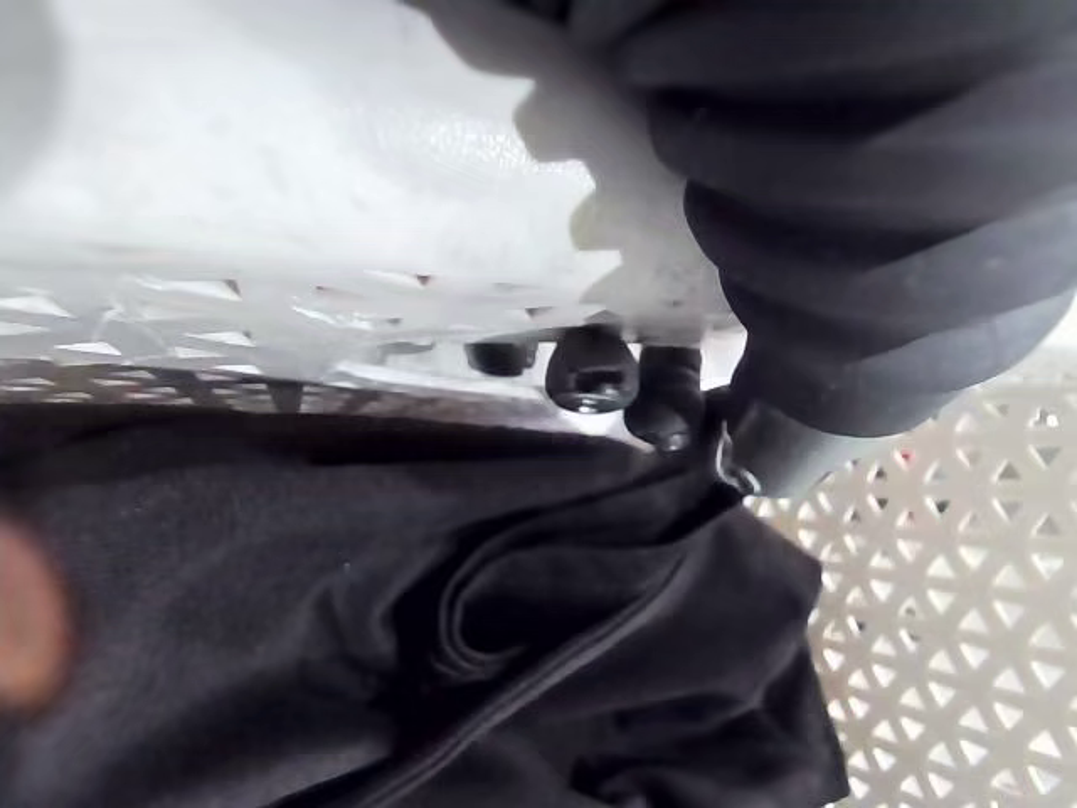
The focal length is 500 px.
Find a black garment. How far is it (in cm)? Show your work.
Pixel: (544, 660)
Opposite edges: (78, 609), (810, 609)
Size in the image = 810 - 78 = 732 px
True size ~ 18.2 cm
Depth = focal length * true size / size in the image = 500 * 18.2 / 732 = 12.4 cm
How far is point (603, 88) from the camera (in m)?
0.058
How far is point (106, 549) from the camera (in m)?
0.107
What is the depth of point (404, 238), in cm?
8.7
